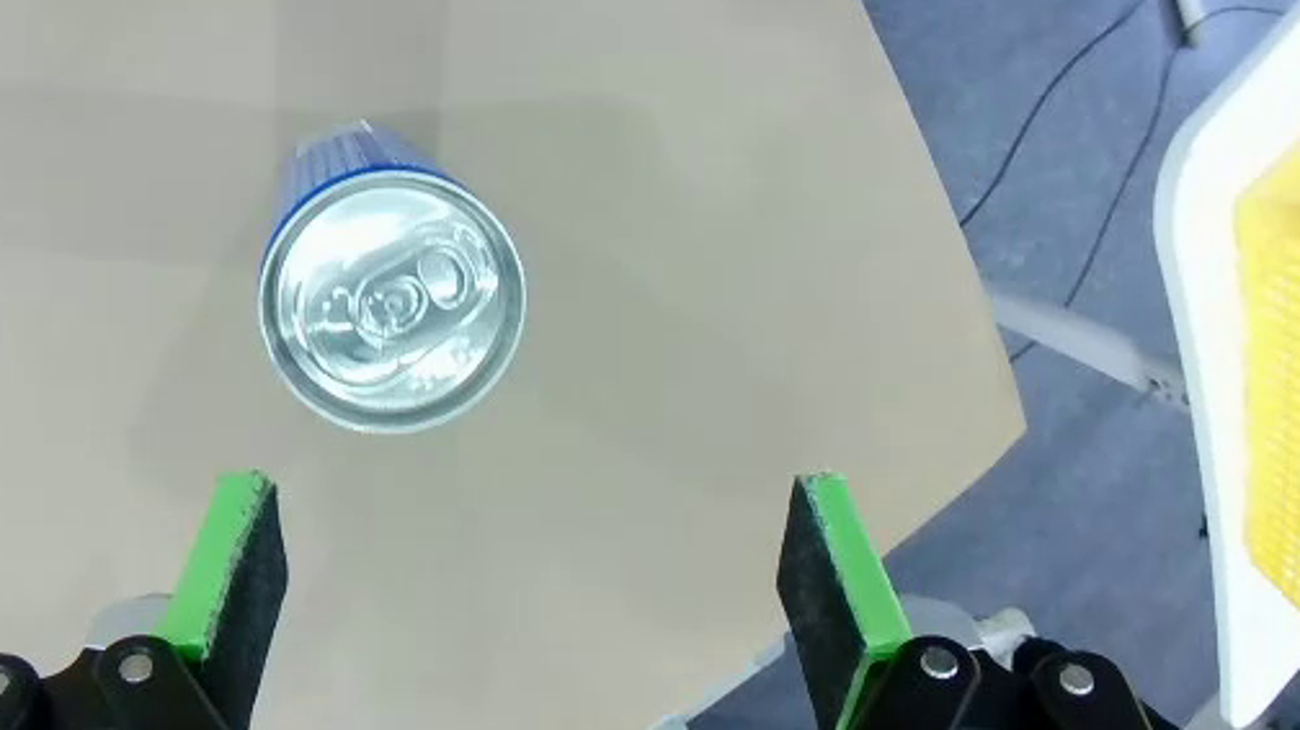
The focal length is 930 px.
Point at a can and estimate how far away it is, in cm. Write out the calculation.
Location: (393, 287)
Endpoints: (265, 248), (521, 321)
Span in the image = √((521 − 265)² + (321 − 248)²) = 266 px
Actual span ≈ 5.2 cm
Distance = focal length × actual span / span in the image = 930 × 5.2 / 266 = 18.2 cm
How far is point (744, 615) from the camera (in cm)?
38.3
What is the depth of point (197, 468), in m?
0.309
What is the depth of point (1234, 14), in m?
1.439
